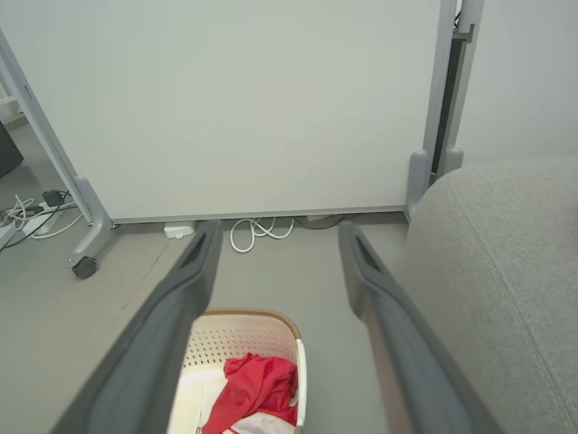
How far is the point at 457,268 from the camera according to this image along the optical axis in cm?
33.5

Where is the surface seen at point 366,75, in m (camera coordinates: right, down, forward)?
(0.167, -0.305, 0.632)

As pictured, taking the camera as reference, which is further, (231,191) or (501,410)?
(231,191)

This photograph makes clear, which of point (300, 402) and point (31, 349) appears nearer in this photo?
point (300, 402)

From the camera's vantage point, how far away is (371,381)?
0.542 meters

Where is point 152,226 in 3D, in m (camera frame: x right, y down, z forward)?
(-0.487, 0.033, 1.032)

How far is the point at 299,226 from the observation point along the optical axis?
92.9 centimetres

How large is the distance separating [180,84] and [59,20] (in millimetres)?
293

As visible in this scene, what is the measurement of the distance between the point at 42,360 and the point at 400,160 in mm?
980

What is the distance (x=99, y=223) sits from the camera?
0.929m

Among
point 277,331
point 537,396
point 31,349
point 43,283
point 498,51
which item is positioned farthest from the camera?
point 43,283

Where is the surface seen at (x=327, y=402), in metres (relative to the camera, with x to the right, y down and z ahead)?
(0.067, 0.330, 0.520)

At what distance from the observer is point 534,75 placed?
23.49 inches

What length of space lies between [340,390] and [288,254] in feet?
1.257

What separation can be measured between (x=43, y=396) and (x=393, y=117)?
38.30 inches

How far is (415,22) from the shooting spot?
56.4cm

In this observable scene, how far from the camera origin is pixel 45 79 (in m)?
0.692

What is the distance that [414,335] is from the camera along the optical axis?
6.8cm

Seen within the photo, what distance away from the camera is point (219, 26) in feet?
1.961

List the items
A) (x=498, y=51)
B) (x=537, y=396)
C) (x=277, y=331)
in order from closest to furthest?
(x=537, y=396)
(x=277, y=331)
(x=498, y=51)

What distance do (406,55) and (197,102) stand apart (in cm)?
47.6

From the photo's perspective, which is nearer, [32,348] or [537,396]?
[537,396]

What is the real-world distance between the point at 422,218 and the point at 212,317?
0.383 m
